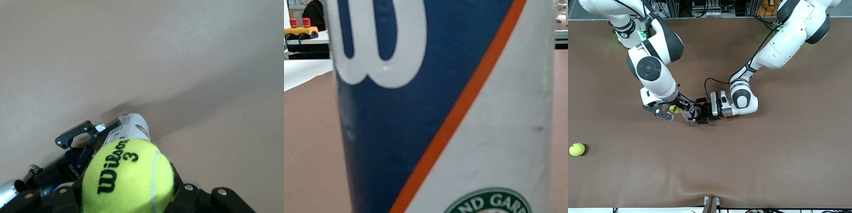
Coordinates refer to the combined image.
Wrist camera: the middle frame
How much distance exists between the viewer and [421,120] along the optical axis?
100mm

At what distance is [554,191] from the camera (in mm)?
340

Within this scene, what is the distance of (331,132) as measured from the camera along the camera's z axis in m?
0.553

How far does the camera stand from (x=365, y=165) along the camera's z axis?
0.112m

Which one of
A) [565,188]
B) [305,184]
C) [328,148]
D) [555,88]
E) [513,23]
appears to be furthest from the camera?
[555,88]

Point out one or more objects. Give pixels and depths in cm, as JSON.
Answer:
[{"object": "can", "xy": [443, 96], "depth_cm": 9.7}]

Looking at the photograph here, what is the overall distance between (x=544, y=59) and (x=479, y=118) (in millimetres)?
26

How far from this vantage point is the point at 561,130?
1.574 ft

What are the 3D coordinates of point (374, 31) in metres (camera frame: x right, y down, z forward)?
(-0.013, -0.019, 0.097)

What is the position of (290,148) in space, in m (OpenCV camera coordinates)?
(-0.170, 0.052, 0.510)

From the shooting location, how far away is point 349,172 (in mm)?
122

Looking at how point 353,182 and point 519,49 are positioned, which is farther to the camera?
point 353,182

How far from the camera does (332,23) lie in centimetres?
10.8

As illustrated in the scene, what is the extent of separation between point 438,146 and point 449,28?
3.1cm

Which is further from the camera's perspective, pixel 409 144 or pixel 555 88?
pixel 555 88

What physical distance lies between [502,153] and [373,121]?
3.6cm

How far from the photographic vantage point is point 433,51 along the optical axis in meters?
0.094
